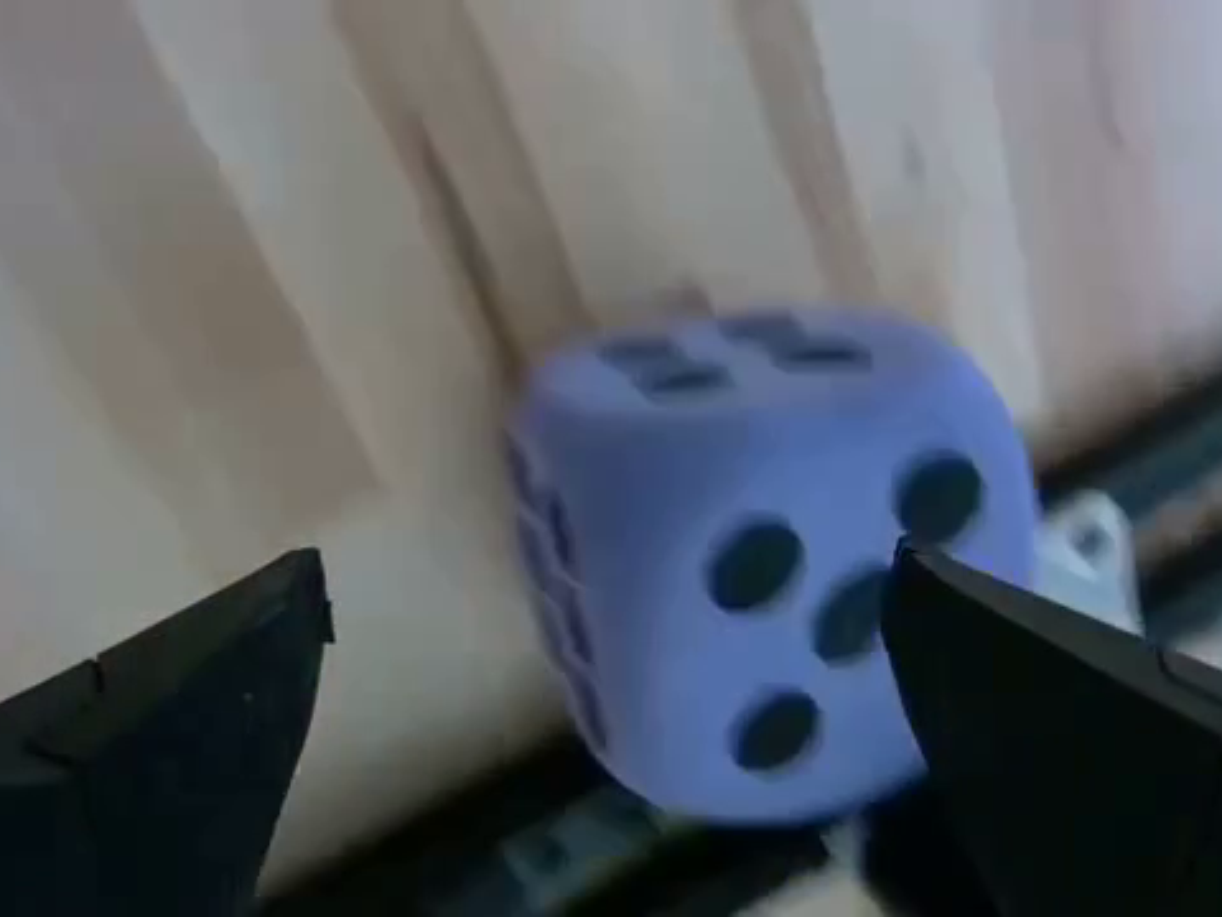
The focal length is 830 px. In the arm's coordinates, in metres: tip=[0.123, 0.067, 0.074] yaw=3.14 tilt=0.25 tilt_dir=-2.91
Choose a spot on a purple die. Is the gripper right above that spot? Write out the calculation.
Purple die: pixel (762, 546)
Going straight down, the gripper lands at: (549, 492)
Gap right in the picture ≈ 0.032 m
Gap up in the picture ≈ -0.006 m
Picture right, in the arm's axes = (cos(yaw), sin(yaw)) = (cos(3.14), sin(3.14)) = (-1.000, 0.002)
Picture up, in the arm's axes = (-sin(yaw), cos(yaw)) = (-0.002, -1.000)
Move = gap right × picture right + gap up × picture up = 0.032 × (-1.000, 0.002) + (-0.006) × (-0.002, -1.000) = (-0.032, 0.006) m
Goal = tip + move = (0.123, 0.067) + (-0.032, 0.006) = (0.091, 0.073) m
Length of the move = √((-0.032)² + 0.006²) = 0.033 m
Lined up (within 0.02 m)? 0.033 ≥ 0.02, so no
